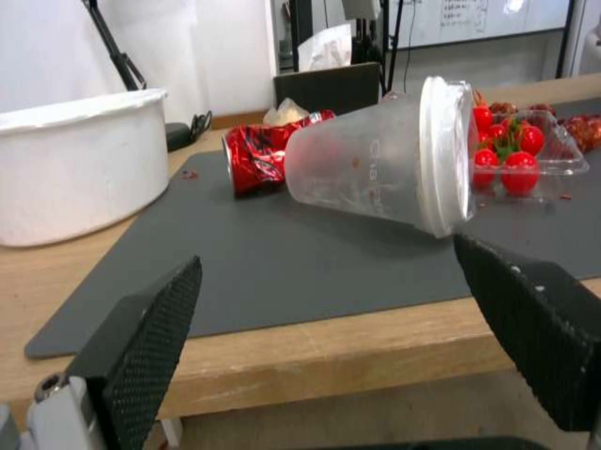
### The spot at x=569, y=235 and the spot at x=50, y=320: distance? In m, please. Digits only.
0.356

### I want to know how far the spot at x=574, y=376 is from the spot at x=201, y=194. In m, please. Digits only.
0.346

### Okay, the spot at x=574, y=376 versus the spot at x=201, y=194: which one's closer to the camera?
spot at x=574, y=376

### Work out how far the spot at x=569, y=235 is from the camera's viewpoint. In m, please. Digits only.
0.206

